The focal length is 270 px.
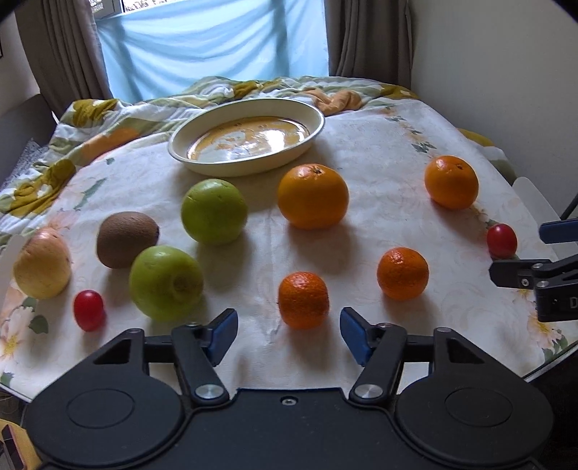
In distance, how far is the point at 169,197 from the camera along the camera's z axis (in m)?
0.27

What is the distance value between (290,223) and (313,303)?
0.09 meters

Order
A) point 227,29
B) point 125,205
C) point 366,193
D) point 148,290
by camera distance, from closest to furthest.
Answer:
point 148,290, point 366,193, point 125,205, point 227,29

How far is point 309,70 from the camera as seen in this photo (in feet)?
4.23

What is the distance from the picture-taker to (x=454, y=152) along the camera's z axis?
0.962 feet

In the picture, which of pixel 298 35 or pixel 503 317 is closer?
pixel 503 317

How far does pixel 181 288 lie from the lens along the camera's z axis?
0.16 m

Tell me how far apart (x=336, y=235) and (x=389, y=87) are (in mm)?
1093

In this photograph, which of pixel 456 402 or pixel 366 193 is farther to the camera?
pixel 366 193

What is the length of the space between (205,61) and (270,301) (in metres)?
1.54

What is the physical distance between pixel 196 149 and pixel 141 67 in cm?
142.2

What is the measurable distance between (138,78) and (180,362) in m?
1.73

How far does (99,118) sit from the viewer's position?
0.77 metres

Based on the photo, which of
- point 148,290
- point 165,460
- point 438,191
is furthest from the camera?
point 438,191

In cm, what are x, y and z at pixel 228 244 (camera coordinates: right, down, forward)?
(-5.0, -0.7, 21.9)

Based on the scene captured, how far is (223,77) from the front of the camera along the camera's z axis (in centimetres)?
125.2

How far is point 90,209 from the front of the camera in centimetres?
27.7

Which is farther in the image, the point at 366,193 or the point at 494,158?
the point at 494,158

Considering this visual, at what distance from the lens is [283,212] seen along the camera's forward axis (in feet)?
0.69

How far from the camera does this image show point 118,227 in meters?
0.19

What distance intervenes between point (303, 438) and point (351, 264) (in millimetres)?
160

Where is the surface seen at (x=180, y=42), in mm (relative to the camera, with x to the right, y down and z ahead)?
(-599, -1153, 1051)

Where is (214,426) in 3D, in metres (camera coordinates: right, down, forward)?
(-0.017, 0.038, 0.049)
